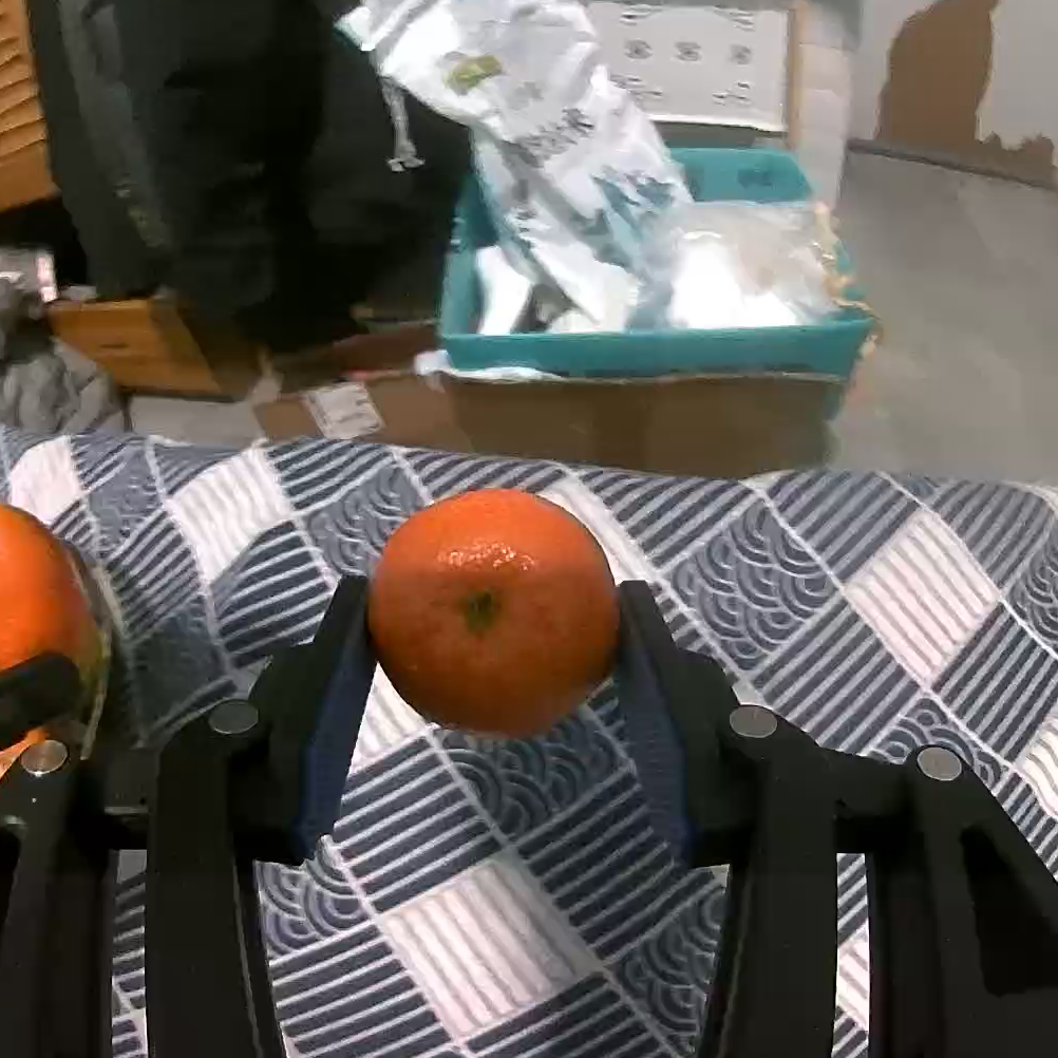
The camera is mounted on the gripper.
In this photo, with respect to the orange at pixel (x=492, y=606), does the smooth teal plastic crate at pixel (x=720, y=172) appear left or right?

right

Is the orange at pixel (x=492, y=606) too wide for the fingers, given they open to 80 millimetres?

no

Measured from the camera, is the orange at pixel (x=492, y=606) farther or closer than the smooth teal plastic crate at pixel (x=720, y=172)?

closer

